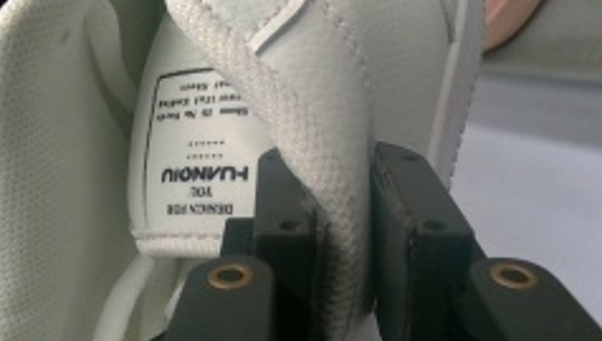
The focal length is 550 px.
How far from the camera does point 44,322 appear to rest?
0.411 feet

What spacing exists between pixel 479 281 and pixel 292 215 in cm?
2.7

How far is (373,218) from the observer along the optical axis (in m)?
0.09

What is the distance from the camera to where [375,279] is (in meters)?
0.09

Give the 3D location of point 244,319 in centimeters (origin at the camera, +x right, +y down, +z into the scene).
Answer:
(-0.7, 1.7, 6.4)

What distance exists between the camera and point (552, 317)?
6.3 centimetres

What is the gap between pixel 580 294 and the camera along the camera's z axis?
1.009 ft

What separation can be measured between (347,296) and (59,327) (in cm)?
7.8

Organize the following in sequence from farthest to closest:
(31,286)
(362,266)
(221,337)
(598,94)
(598,94)
(31,286)
(362,266)
(221,337)

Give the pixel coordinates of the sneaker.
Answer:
(312, 69)

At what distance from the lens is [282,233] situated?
0.252 feet

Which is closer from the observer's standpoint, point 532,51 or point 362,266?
point 362,266

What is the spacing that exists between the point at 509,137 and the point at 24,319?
1.087ft

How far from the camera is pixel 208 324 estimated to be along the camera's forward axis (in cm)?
6.3

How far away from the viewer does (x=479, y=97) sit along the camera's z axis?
40.7cm

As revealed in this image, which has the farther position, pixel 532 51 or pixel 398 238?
pixel 532 51

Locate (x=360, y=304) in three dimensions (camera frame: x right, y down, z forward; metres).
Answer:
(0.010, 0.022, 0.092)

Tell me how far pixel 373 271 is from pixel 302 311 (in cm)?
1.8
